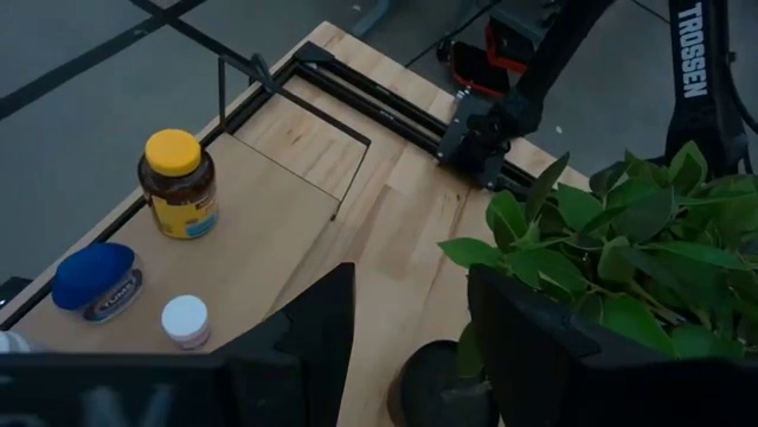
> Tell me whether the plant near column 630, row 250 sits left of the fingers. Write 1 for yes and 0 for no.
0
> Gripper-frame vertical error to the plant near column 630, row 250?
Down: 0.9 in.
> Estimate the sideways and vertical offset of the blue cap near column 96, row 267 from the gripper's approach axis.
Left: 10.3 in, down: 4.0 in.
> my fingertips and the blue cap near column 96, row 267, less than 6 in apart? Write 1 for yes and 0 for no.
0
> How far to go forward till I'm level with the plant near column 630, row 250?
Approximately 2.8 in.
